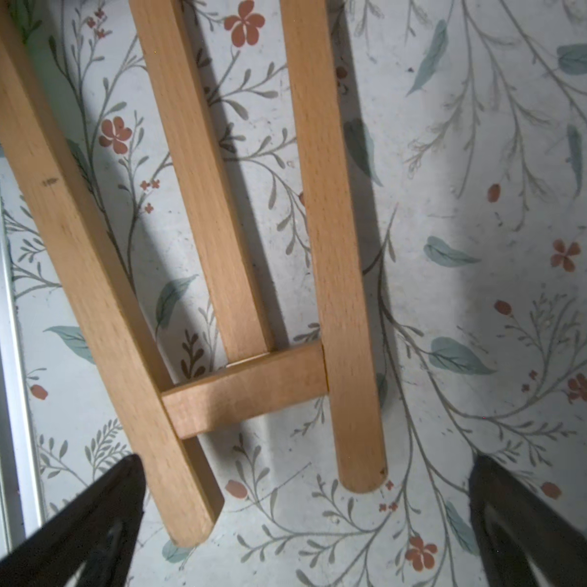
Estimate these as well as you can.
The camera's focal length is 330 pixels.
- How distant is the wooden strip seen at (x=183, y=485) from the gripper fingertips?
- ~6.1 centimetres.
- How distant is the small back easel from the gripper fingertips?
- ~3.9 centimetres.
